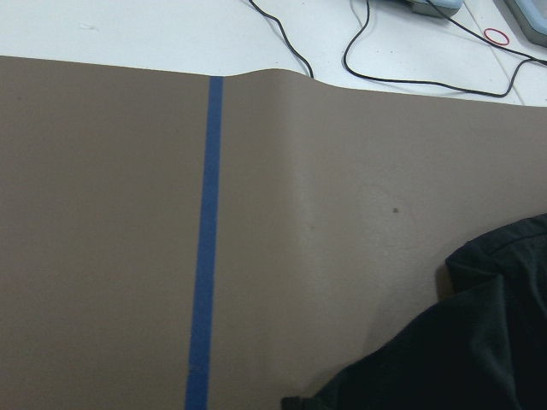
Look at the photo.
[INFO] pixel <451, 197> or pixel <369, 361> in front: Pixel <369, 361>.
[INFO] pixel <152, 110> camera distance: 28.1 cm.
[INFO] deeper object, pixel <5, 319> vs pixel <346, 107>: Pixel <346, 107>.
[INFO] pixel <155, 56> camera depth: 47.0 cm.
